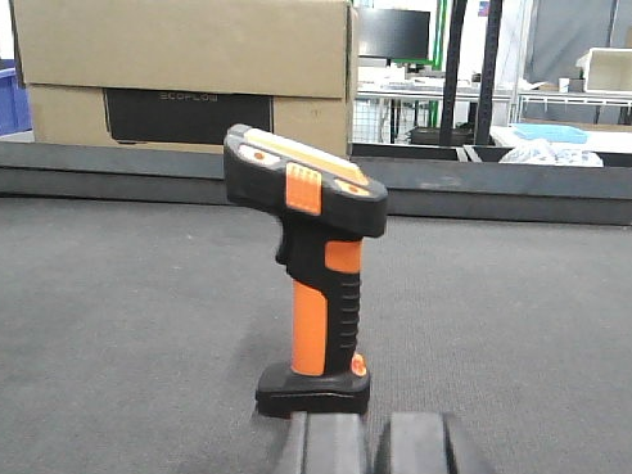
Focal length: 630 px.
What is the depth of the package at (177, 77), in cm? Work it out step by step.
True size ≈ 50.0 cm
Edges: (23, 77), (355, 77)
Apparent size = 355 − 23 = 332 px
Depth = focal length × true size ÷ apparent size = 630 × 50.0 ÷ 332 = 94.9 cm
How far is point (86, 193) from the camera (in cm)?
100.3
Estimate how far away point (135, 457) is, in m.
0.38
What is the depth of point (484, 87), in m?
2.14
